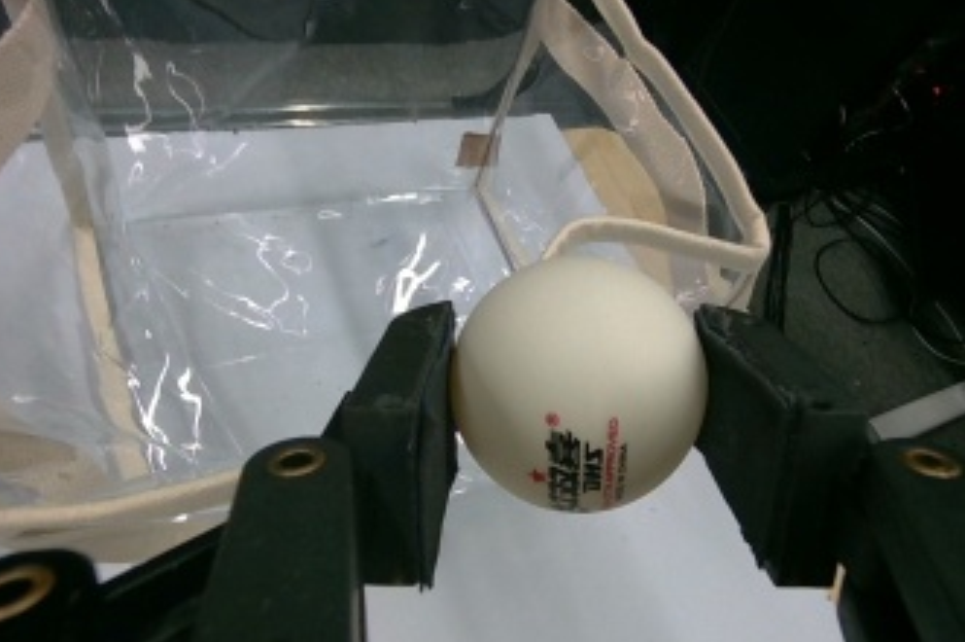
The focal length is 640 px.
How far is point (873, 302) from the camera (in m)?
1.561
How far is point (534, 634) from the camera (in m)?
0.308
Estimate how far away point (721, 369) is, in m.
0.087
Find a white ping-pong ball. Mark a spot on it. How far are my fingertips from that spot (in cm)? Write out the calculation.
Where the fingertips would meet: at (573, 354), depth ≈ 11.2 cm
White ping-pong ball: at (578, 360), depth ≈ 8.3 cm
Ahead = object depth − fingertip depth = 8.3 − 11.2 = -2.9 cm
Right of the fingertips ≈ -0.2 cm
Down from the fingertips ≈ -0.1 cm
Distance = √(ahead² + right² + down²) = √((-2.9)² + (-0.2)² + (-0.1)²) = 2.9 cm
